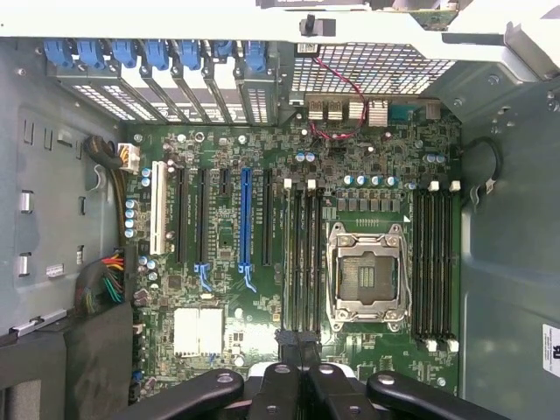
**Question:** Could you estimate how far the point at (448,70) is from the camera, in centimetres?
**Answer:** 24.8 centimetres.

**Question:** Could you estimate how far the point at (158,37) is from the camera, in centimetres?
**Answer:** 18.3 centimetres.

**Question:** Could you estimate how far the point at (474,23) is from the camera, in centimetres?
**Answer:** 20.4 centimetres.

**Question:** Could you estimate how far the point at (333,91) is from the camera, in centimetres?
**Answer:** 29.7 centimetres.

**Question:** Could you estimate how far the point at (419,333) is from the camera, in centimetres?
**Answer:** 32.8 centimetres.

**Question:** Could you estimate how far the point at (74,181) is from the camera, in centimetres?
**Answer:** 26.2 centimetres.

